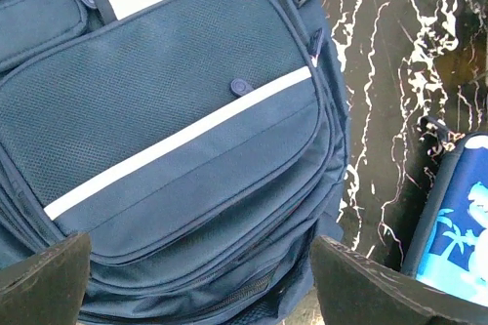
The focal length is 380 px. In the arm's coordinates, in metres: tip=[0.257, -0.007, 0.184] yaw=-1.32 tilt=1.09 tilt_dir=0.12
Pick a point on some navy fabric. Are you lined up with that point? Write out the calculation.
Navy fabric: at (204, 233)
Where the gripper would land if it went straight down: (161, 254)
Error right in the image: about 0.030 m
Error up in the image: about 0.015 m
Image right, in the arm's axes = (cos(yaw), sin(yaw)) = (cos(-1.32), sin(-1.32)) = (0.248, -0.969)
Image up, in the arm's axes = (-sin(yaw), cos(yaw)) = (0.969, 0.248)
Move = error right * image right + error up * image up = 0.030 * (0.248, -0.969) + 0.015 * (0.969, 0.248) = (0.022, -0.025) m
Goal = tip + move = (0.257, -0.007) + (0.022, -0.025) = (0.279, -0.032) m
Distance to move = sqrt(0.022^2 + (-0.025)^2) = 0.033 m
Lined up (within 0.02 m)? 0.033 >= 0.02, so no
